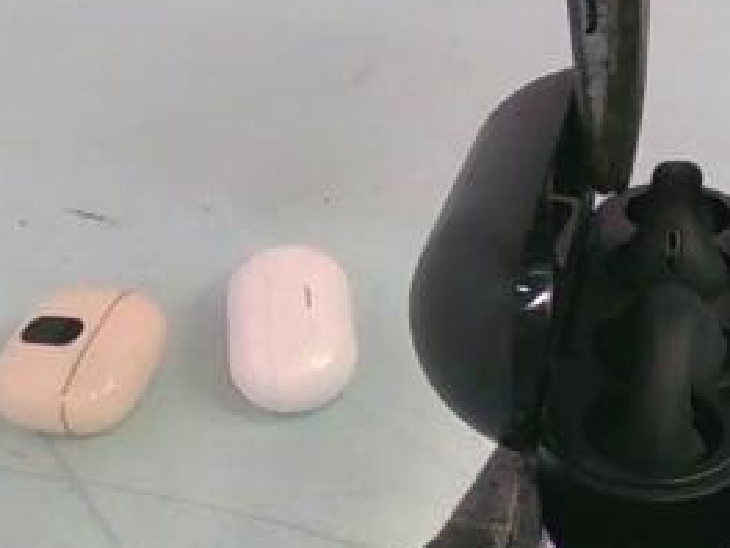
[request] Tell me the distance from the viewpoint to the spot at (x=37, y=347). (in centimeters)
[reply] 40.3 centimeters, roughly.
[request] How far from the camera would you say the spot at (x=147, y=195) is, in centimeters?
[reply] Somewhere near 49.0 centimeters.
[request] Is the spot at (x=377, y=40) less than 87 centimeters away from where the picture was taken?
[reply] yes
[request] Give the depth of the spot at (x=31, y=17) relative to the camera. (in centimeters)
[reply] The depth is 59.1 centimeters.
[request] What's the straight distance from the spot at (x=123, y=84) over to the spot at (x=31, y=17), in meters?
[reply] Roughly 0.073 meters.
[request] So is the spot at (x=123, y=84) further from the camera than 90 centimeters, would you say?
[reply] no
